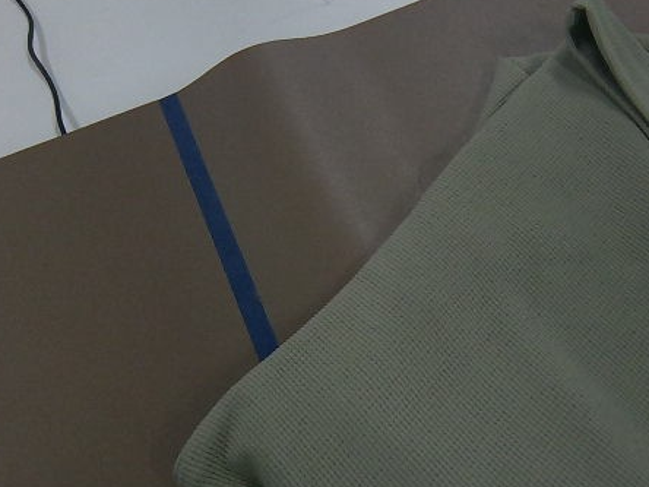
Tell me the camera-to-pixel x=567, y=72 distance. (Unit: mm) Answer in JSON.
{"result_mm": 343}

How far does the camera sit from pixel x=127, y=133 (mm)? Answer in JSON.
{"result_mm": 360}

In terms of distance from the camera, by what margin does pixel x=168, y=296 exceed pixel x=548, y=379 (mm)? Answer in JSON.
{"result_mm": 42}

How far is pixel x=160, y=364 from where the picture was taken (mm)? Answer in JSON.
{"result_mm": 299}

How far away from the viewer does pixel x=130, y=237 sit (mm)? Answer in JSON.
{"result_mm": 331}

